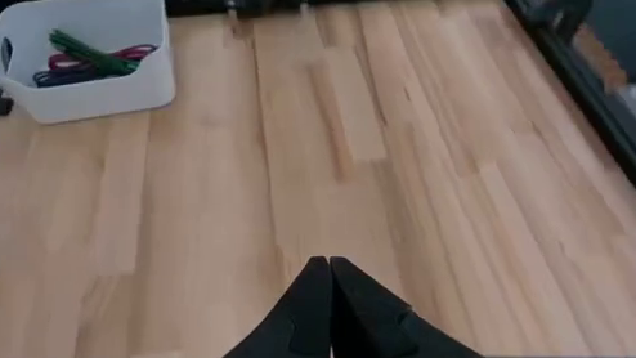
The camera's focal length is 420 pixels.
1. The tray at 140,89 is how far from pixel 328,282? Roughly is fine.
47 cm
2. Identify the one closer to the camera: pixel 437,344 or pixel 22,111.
pixel 437,344
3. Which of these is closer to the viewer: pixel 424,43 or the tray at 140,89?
the tray at 140,89
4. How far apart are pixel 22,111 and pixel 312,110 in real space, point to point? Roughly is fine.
36 cm
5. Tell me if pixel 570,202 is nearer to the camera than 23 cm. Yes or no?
no
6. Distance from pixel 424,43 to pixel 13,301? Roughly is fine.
58 cm
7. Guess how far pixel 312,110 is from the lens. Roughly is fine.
52 cm
